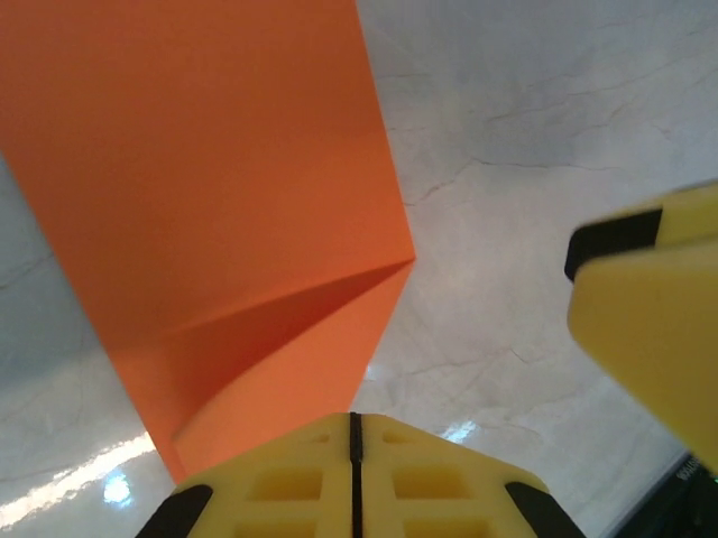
- true distance the spot at (21, 452) to the spot at (256, 154): 9.9 cm
- camera depth of the spot at (29, 376): 10.8 cm
- depth separation the spot at (21, 452) to the spot at (341, 169): 3.3 cm
